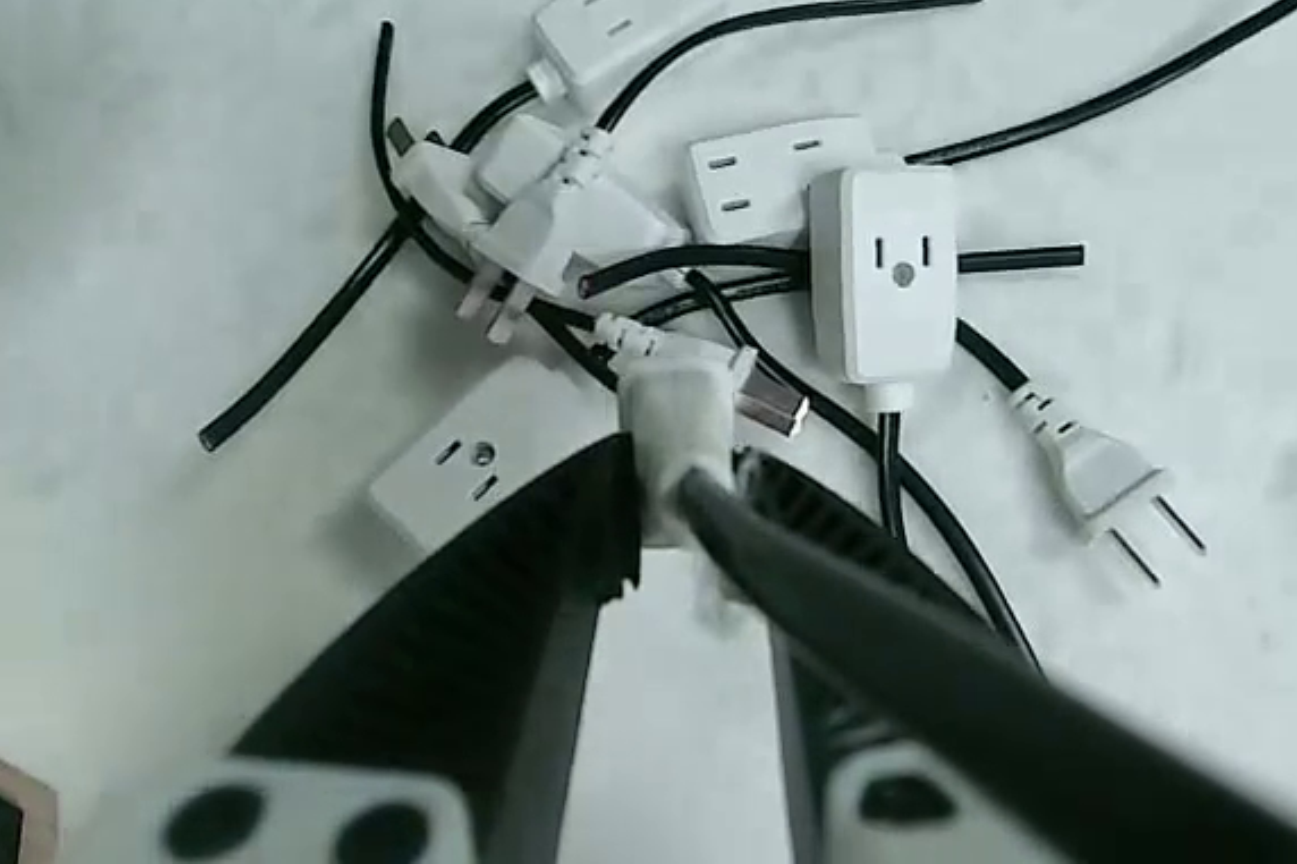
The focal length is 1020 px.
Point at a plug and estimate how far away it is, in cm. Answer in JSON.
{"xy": [1107, 484], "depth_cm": 23.8}
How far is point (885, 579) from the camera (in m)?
0.101
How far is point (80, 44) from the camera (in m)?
0.288
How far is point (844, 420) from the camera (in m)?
0.244
